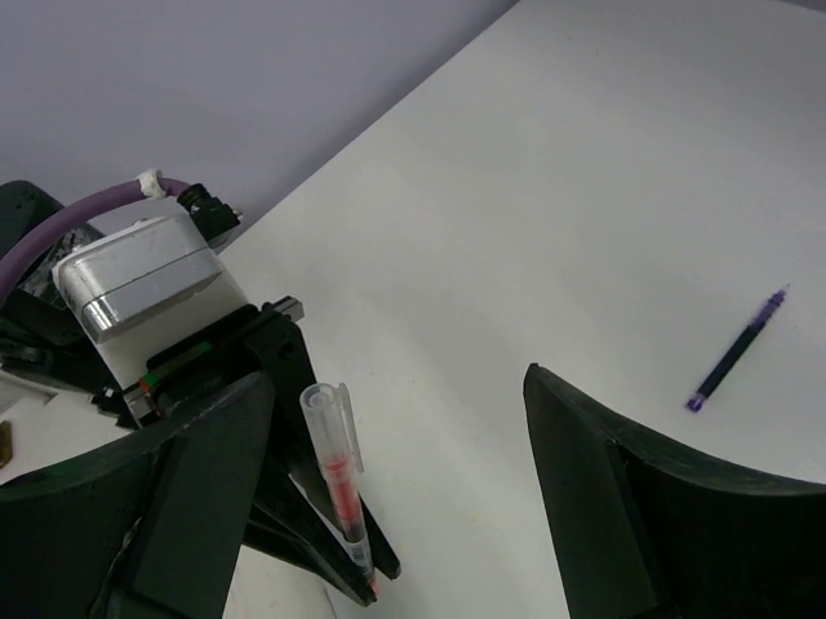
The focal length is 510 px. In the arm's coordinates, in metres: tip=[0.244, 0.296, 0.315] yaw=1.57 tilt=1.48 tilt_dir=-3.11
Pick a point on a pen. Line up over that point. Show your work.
Pen: pixel (750, 334)
Where the gripper would land: (572, 544)
Error right in the image ≈ 0.158 m
Error up in the image ≈ 0.129 m
Image right, in the arm's axes = (cos(yaw), sin(yaw)) = (cos(1.57), sin(1.57)) = (0.001, 1.000)
Image up, in the arm's axes = (-sin(yaw), cos(yaw)) = (-1.000, 0.001)
Move = error right * image right + error up * image up = 0.158 * (0.001, 1.000) + 0.129 * (-1.000, 0.001) = (-0.129, 0.158) m
Target = tip + move = (0.244, 0.296) + (-0.129, 0.158) = (0.115, 0.454) m
Distance to move = sqrt((-0.129)^2 + 0.158^2) = 0.204 m
Lined up to begin with (within 0.02 m)? 0.204 >= 0.02, so no
